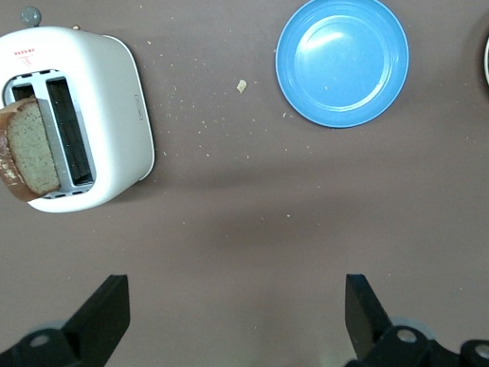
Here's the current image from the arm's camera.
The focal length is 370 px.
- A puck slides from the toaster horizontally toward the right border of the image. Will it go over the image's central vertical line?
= yes
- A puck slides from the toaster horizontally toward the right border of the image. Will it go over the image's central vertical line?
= yes
